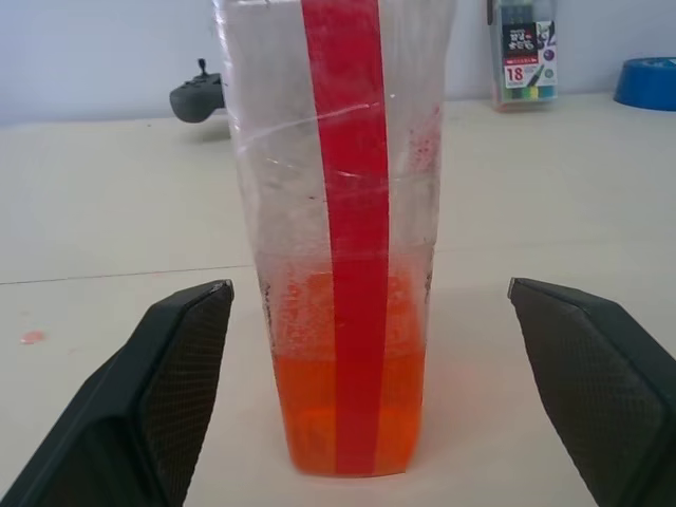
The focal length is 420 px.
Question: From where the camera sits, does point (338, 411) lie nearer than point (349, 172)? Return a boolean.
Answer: False

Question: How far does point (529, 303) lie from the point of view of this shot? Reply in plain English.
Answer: 9.4 centimeters, roughly.

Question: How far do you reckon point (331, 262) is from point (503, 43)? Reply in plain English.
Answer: Straight line: 49.6 centimeters.

